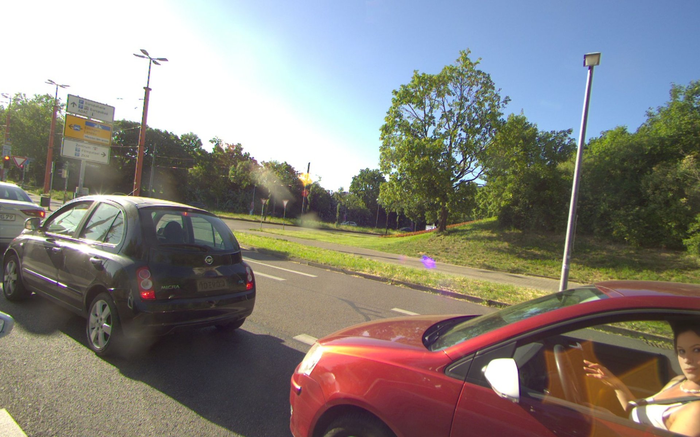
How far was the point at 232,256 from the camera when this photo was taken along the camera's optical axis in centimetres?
430

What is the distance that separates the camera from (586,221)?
1869cm

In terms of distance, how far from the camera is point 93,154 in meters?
20.4

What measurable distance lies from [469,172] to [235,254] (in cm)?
2309

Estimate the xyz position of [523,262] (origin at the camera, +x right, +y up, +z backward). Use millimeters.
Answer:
(8088, -1546, -16953)

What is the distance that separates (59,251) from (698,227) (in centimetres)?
2046

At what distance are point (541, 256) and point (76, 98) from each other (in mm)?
25471

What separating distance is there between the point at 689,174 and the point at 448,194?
10.7 metres

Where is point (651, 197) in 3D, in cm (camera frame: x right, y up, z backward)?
(1445, 142, -1735)

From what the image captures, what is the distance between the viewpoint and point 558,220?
19.5m

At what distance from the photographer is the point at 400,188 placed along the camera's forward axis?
801 inches

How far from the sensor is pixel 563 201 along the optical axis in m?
19.6

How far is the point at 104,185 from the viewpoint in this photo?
64806 mm

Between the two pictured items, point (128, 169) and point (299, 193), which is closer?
point (128, 169)

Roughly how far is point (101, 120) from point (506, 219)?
24.5m

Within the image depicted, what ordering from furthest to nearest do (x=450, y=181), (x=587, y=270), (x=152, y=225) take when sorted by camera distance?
1. (x=450, y=181)
2. (x=587, y=270)
3. (x=152, y=225)

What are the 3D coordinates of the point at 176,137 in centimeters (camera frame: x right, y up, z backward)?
(-3508, 1756, -7214)

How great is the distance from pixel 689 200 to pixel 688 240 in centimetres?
228

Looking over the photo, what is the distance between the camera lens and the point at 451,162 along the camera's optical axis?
19441 mm

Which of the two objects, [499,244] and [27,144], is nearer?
[499,244]

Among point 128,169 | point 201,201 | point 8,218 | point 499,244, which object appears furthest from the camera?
point 201,201

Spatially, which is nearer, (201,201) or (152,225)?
(152,225)

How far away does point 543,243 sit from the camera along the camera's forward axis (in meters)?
18.7
